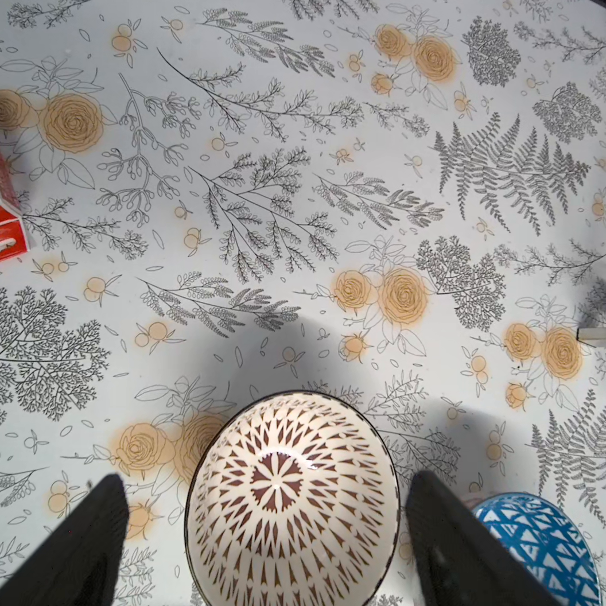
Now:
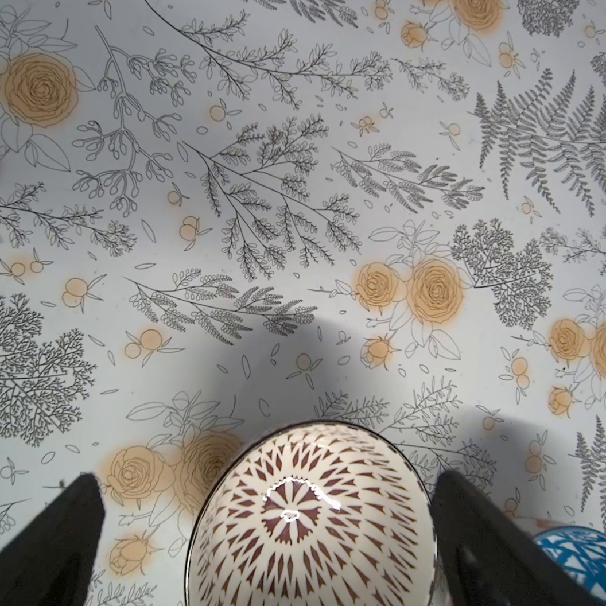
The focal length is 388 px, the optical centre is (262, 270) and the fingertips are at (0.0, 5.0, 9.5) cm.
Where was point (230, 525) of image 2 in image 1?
[223, 490]
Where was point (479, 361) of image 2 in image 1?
[442, 358]
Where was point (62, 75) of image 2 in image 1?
[91, 111]
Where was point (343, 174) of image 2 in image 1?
[323, 195]
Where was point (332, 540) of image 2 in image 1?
[312, 509]
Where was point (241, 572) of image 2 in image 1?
[232, 532]
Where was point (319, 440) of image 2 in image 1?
[301, 416]
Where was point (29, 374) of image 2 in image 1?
[53, 357]
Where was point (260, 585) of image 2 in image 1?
[248, 546]
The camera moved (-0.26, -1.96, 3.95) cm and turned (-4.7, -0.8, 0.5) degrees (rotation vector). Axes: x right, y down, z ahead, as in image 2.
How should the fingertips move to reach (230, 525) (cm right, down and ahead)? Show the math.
Same point in image 1: (223, 490)
Lens distortion: small
Without the rotation = (223, 490) rotated by (4.7, 0.8, -0.5) degrees = (232, 450)
Parallax in y = 450 - 525 = -75 px
Pixels from centre = 450 - 270 = 180 px
Depth = (focal length * move down - pixels from centre * move ahead) / parallax = (388 * (-1.96) - 180 * 3.95) / (-75) = (-760.48 - 711) / (-75) = -1471.48 / (-75) = 19.6 cm
Right of the camera ~ -1.6 cm
Down from the camera ~ 12.1 cm
Offset = (right, down, depth) - fingertips = (-1.6, 12.1, 19.6) - (0.0, 5.0, 9.5) = (-1.6, 7.1, 10.1) cm
Between the fingers? no
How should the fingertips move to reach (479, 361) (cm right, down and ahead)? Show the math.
Same point in image 1: (442, 358)
Lens distortion: small
Without the rotation = (442, 358) rotated by (4.7, 0.8, -0.5) degrees = (447, 324)
Parallax in y = 324 - 361 = -37 px
Pixels from centre = 324 - 270 = 54 px
Depth = (focal length * move down - pixels from centre * move ahead) / parallax = (388 * (-1.96) - 54 * 3.95) / (-37) = (-760.48 - 213.3) / (-37) = -973.78 / (-37) = 26.3 cm
Right of the camera ~ 14.7 cm
Down from the camera ~ 5.8 cm
Offset = (right, down, depth) - fingertips = (14.7, 5.8, 26.3) - (0.0, 5.0, 9.5) = (14.7, 0.8, 16.8) cm
Between the fingers? no
